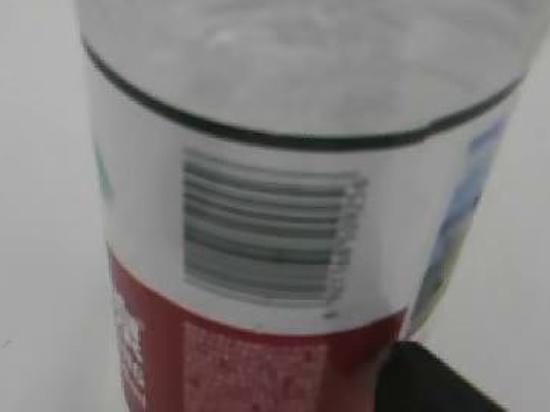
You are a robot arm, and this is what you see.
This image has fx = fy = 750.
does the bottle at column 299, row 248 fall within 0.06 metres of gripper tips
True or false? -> true
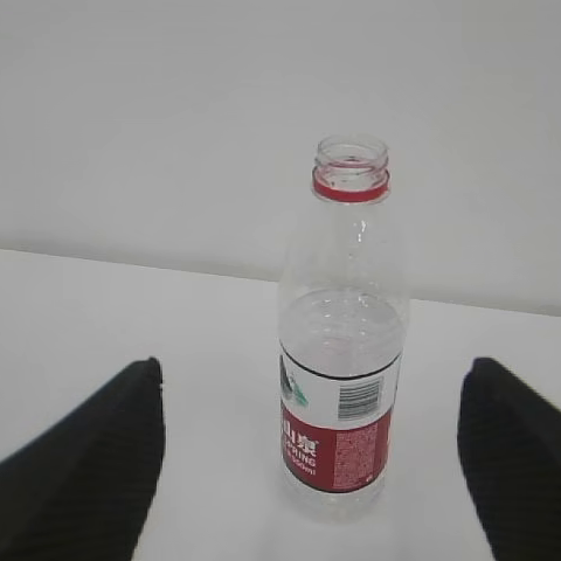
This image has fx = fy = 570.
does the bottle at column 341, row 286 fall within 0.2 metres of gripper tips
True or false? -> true
